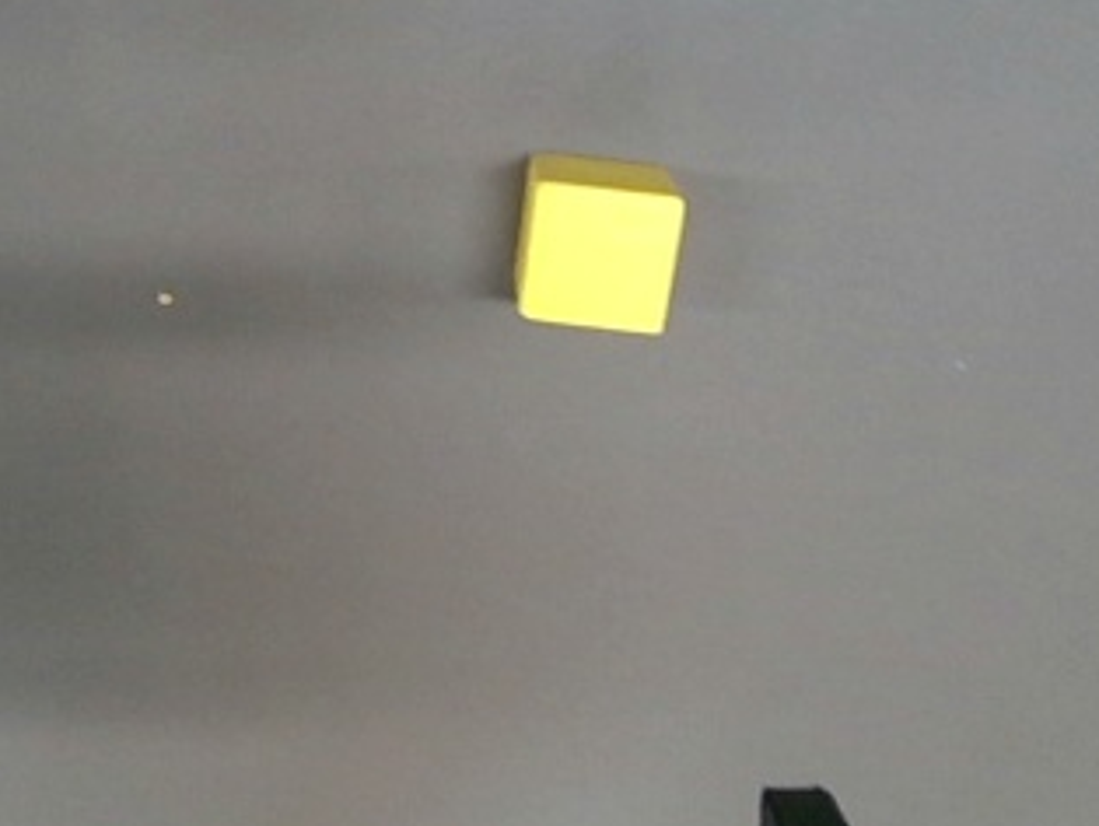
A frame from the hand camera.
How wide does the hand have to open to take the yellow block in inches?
Maybe 2.0 in.
